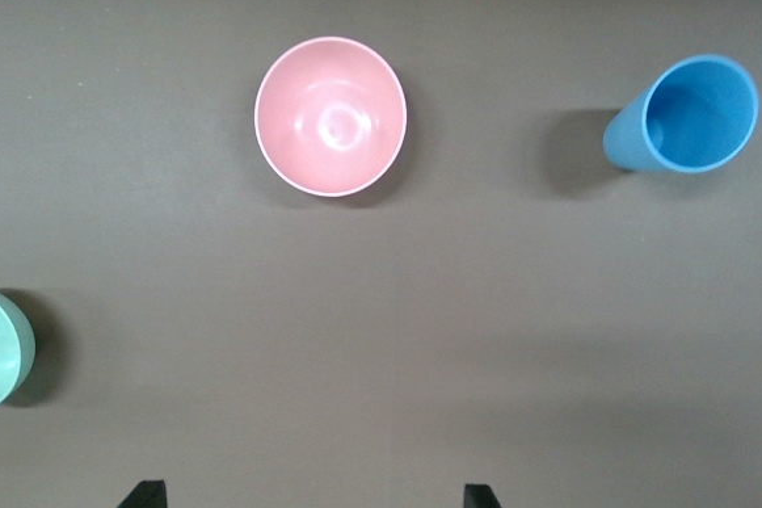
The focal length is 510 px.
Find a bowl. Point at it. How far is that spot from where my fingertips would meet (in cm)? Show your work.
Where the fingertips would meet: pixel (320, 495), depth ≈ 16.4 cm
Bowl: pixel (331, 117), depth ≈ 48.6 cm
Forward = object depth − fingertip depth = 48.6 − 16.4 = 32.2 cm
Right of the fingertips ≈ -1.1 cm
Down from the fingertips ≈ -24.5 cm
Straight-line distance = √(forward² + right² + down²) = √(32.2² + (-1.1)² + (-24.5)²) = 40.5 cm
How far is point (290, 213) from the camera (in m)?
0.516
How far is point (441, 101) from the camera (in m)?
0.488
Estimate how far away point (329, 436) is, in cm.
54.9
